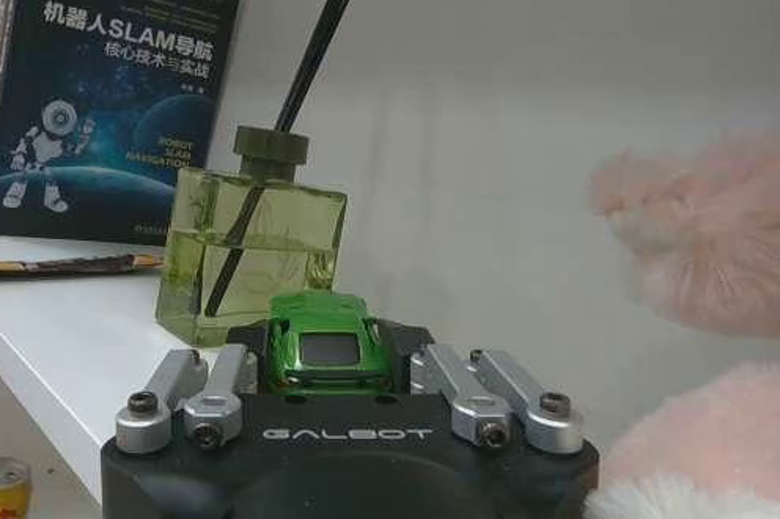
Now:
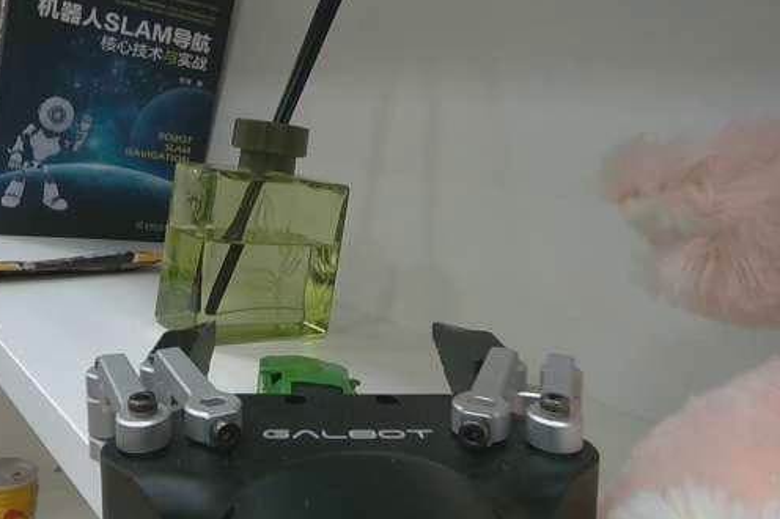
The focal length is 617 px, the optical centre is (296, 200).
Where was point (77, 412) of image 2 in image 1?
[85, 409]
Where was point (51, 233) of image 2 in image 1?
[51, 234]
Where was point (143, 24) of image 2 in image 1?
[147, 31]
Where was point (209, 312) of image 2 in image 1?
[209, 314]
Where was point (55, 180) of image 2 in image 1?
[57, 182]
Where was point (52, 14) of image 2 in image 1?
[58, 20]
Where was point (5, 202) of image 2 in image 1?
[6, 203]
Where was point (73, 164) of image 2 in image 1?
[74, 167]
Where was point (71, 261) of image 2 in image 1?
[72, 263]
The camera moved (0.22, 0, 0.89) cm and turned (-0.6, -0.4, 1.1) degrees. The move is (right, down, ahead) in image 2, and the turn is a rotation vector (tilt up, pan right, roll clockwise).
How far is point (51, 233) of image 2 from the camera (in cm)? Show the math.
Match in image 1: (51, 234)
Lens distortion: small
Without the rotation = (51, 234) rotated by (0.6, 0.4, -1.1) degrees = (57, 232)
Disparity in x = 57 − 51 = 6 px, too small to triangulate
Depth ≈ 54.1 cm
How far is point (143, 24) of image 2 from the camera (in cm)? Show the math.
Match in image 1: (147, 31)
Lens distortion: small
Without the rotation = (147, 31) rotated by (0.6, 0.4, -1.1) degrees = (148, 27)
Disparity in x = 148 − 143 = 5 px, too small to triangulate
Depth ≈ 54.3 cm
